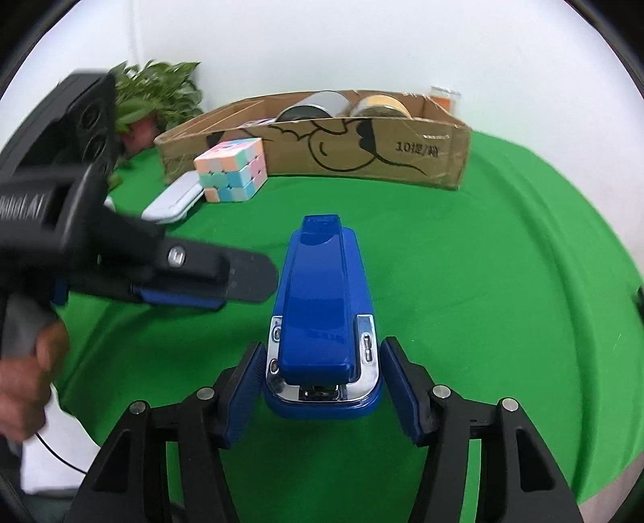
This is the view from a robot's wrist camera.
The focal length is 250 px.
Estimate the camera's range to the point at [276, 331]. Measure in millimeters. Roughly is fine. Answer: 115 mm
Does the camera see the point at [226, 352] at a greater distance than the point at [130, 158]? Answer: no
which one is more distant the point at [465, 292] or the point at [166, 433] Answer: the point at [465, 292]
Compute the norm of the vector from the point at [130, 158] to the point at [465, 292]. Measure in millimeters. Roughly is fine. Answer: 1001 mm
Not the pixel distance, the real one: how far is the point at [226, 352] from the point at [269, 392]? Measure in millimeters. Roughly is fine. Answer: 71 mm
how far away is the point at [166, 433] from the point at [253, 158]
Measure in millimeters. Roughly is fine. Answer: 283 mm
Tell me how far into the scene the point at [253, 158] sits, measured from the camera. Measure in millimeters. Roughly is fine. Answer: 263 mm
